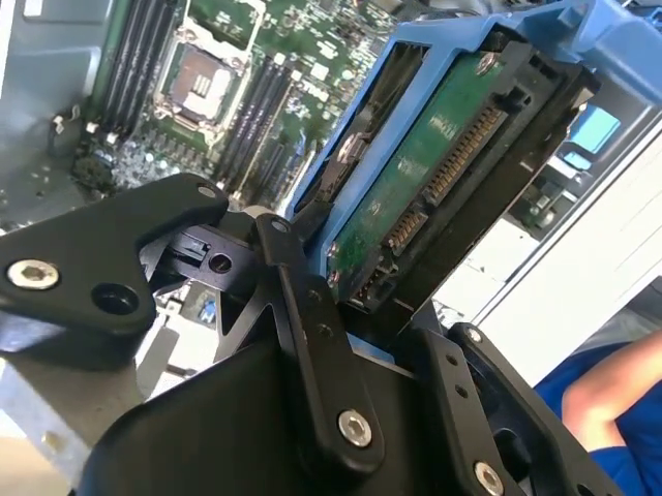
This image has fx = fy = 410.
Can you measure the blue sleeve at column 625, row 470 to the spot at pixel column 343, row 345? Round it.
about 92 centimeters
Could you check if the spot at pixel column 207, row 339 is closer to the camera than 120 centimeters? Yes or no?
yes
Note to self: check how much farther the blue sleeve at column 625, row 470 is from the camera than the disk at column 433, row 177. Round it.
about 63 centimeters
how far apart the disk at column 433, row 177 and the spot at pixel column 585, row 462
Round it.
about 7 centimeters
